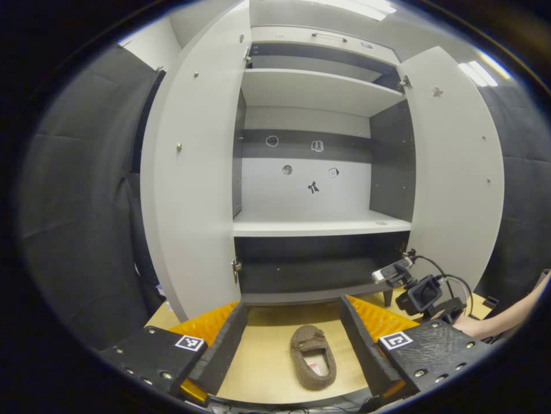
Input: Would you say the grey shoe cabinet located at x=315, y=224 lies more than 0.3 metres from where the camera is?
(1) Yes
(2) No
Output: 1
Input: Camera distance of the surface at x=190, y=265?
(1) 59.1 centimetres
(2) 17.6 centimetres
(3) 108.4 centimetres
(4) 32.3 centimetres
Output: 2
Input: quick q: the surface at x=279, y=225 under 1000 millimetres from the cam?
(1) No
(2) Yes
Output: 2
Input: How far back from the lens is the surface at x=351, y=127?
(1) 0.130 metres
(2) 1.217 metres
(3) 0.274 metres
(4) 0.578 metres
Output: 4
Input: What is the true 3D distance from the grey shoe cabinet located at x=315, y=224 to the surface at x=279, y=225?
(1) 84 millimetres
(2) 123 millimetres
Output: 1
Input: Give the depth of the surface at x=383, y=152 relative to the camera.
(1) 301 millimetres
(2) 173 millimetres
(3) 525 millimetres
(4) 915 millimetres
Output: 3
